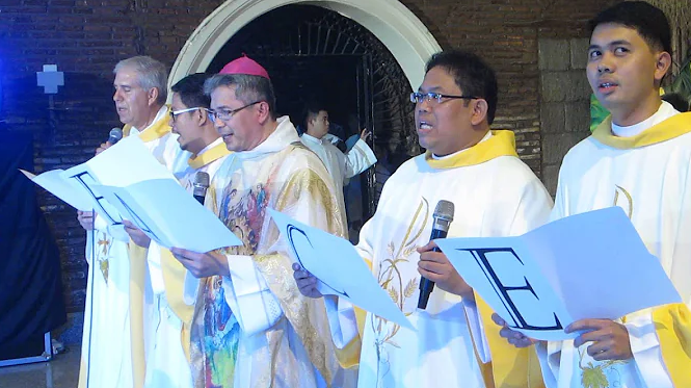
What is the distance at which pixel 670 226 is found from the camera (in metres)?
1.95

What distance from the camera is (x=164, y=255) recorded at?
11.3ft

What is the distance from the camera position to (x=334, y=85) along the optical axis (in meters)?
9.34

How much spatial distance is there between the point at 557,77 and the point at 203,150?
5.69m

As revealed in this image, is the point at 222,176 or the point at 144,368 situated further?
the point at 144,368

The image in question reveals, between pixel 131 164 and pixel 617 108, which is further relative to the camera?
pixel 131 164

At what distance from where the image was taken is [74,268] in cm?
712

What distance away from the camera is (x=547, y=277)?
173 cm

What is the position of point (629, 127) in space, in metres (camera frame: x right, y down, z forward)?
(0.67, -0.16, 2.09)

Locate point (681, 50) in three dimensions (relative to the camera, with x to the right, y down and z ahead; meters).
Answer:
(3.24, -1.38, 8.56)

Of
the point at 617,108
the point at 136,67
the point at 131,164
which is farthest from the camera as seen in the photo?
the point at 136,67

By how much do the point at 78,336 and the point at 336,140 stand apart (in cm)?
304

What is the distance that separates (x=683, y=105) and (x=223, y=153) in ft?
6.07

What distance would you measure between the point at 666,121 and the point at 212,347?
71.4 inches

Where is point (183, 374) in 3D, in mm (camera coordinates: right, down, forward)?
(-632, 705, 3434)

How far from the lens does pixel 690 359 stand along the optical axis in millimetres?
1892

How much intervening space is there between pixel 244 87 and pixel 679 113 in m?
1.64

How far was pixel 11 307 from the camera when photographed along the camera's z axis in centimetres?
654

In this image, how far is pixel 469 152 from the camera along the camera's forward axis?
8.40ft

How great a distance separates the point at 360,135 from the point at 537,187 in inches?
251

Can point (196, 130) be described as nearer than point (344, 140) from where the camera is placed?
Yes

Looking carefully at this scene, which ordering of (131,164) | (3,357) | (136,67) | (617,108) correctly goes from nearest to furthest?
1. (617,108)
2. (131,164)
3. (136,67)
4. (3,357)

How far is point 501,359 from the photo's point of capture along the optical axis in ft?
7.68
